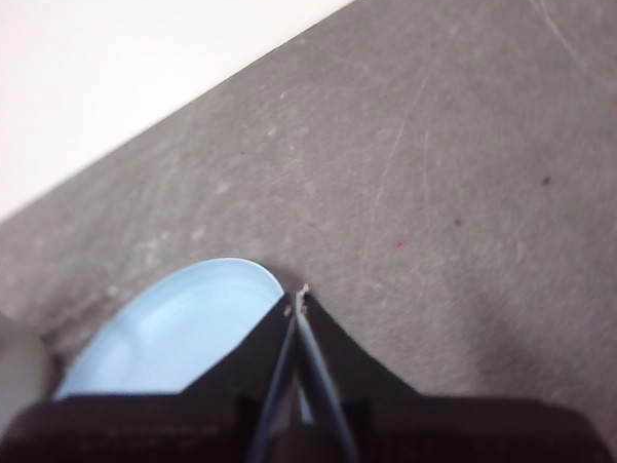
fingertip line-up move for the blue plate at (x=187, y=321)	3.2 inches to the left and 5.1 inches down.
